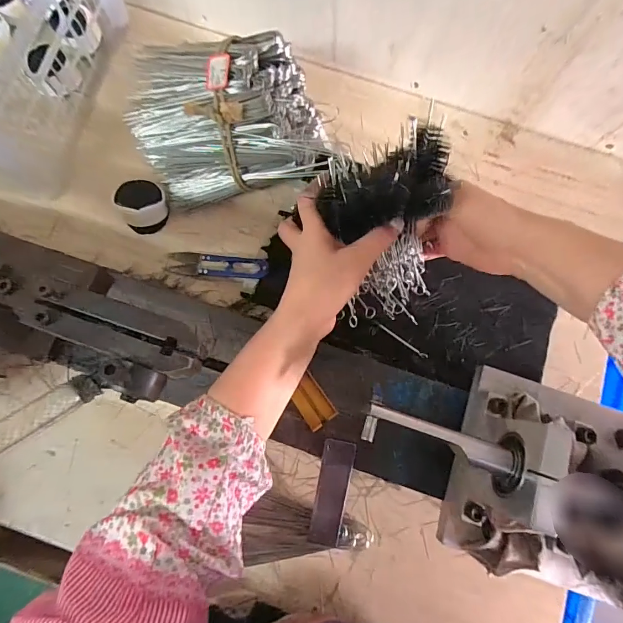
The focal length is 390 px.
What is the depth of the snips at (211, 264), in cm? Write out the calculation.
Opposite edges: (167, 262), (267, 271)
Actual span ≈ 10.9 cm
Span in pixels = √((267 - 167)² + (271 - 262)²) = 100 px
Depth = focal length × actual span / span in pixels = 390 × 10.9 / 100 = 42.5 cm
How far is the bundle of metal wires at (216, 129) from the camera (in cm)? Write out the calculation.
Opposite edges: (124, 120), (305, 76)
Actual span ≈ 19.5 cm
Span in pixels = √((305 - 124)² + (120 - 76)²) = 186 px
Depth = focal length × actual span / span in pixels = 390 × 19.5 / 186 = 40.9 cm
